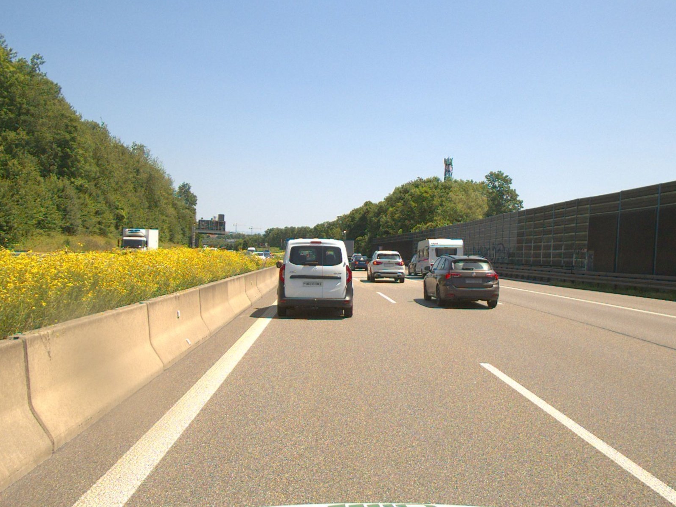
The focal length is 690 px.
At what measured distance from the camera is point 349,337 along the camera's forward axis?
41.0 ft

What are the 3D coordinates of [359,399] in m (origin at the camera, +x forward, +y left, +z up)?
(7.25, -0.23, -1.47)

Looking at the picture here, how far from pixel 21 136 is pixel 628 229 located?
60.4m

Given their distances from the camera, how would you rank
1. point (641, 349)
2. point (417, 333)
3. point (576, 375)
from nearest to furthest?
point (576, 375) → point (641, 349) → point (417, 333)

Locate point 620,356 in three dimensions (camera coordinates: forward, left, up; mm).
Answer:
(10678, -4410, -1526)

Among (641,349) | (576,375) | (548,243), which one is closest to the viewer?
(576,375)

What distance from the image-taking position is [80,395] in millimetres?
5869

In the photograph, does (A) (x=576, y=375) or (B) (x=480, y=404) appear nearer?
(B) (x=480, y=404)

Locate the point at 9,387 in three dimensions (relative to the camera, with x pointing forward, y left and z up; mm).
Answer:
(4755, 2259, -881)

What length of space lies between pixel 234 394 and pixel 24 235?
207ft

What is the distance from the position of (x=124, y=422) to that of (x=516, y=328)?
1016 centimetres

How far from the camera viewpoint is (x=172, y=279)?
10.0 m

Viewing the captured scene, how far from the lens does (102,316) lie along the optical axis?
6.96 meters

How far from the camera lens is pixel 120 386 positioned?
6.87 meters

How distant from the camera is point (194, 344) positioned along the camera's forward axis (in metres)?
10.4

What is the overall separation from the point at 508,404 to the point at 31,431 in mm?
4532

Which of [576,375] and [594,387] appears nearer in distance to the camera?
[594,387]

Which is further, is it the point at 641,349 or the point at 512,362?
the point at 641,349

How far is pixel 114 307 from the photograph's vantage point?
752 centimetres

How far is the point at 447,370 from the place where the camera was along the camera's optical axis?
30.1 feet

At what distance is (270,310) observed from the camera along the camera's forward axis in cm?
1804

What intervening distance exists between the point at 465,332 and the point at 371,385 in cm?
612

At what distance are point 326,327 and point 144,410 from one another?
7.75 metres
